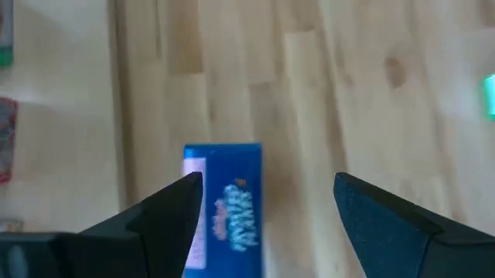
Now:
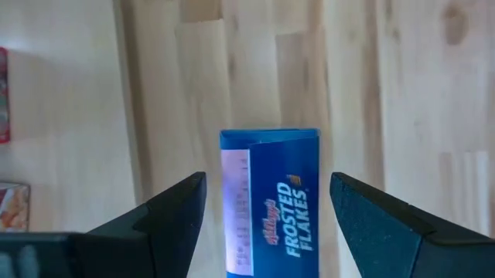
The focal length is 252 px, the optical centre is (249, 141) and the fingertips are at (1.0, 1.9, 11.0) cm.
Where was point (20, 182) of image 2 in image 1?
[14, 220]
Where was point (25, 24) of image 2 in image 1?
[35, 79]
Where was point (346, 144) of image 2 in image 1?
[316, 175]
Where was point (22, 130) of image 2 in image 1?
[21, 171]
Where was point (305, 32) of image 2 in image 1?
[273, 82]
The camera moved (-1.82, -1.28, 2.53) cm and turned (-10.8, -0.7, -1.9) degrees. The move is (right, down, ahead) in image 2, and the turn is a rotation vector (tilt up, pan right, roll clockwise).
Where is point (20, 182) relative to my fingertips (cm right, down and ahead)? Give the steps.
In image 1: (14, 220)
Lens distortion: small
Corrected for the turn = (14, 220) rotated by (10.8, 0.7, 1.9) degrees = (26, 162)
Shift in y = 162 - 182 = -20 px
Pixels from centre = 162 - 141 = 21 px
Depth = (focal length * move down - pixels from centre * move ahead) / shift = (252 * (-1.28) - 21 * 2.53) / (-20) = (-322.56 - 53.13) / (-20) = -375.69 / (-20) = 18.8 cm
Right of the camera ~ -17.4 cm
Down from the camera ~ 3.2 cm
From the fingertips = (right, down, depth) - fingertips = (-17.4, 3.2, 18.8) - (1.0, 1.9, 11.0) = (-18.4, 1.3, 7.8) cm
Would the fingertips close on that exact spot? no
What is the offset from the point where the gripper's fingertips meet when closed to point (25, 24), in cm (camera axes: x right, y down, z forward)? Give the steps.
In image 1: (35, 79)
Lens distortion: small
Corrected for the turn = (35, 79) rotated by (10.8, 0.7, 1.9) degrees = (29, 19)
Shift in y = 19 - 24 = -5 px, too small to triangulate
Estimated depth ~ 18.6 cm
Right of the camera ~ -16.7 cm
Down from the camera ~ -8.8 cm
From the fingertips = (right, down, depth) - fingertips = (-16.7, -8.8, 18.6) - (1.0, 1.9, 11.0) = (-17.7, -10.7, 7.6) cm
Would the fingertips close on that exact spot? no
